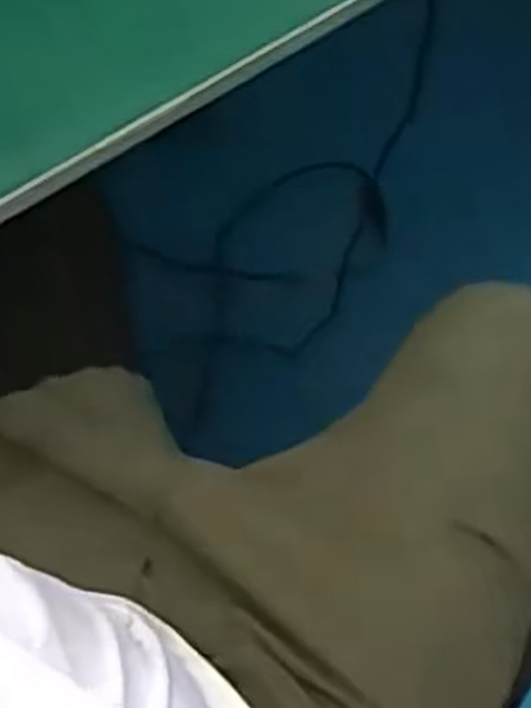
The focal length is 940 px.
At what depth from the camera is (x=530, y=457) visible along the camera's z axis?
602 millimetres

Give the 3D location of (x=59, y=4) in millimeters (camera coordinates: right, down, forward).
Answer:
(-133, -226, 586)

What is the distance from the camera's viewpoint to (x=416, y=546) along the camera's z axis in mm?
560

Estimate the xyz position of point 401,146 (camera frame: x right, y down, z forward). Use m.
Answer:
(0.161, -0.246, 1.087)

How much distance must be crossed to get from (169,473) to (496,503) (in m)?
0.201

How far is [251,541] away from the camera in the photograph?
57.3 centimetres

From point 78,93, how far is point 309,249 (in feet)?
2.114

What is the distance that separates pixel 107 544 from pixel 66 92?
290 millimetres

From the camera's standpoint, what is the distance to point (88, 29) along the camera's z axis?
0.593 metres

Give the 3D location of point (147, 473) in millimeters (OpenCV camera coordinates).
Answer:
(-74, 73, 599)

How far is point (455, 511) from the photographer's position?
0.560 metres

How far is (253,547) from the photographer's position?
0.572 m

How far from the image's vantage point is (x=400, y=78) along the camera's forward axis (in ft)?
3.298

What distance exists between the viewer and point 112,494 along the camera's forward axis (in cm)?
59.1

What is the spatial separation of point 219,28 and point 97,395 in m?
0.257

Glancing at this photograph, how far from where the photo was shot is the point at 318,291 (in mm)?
1263
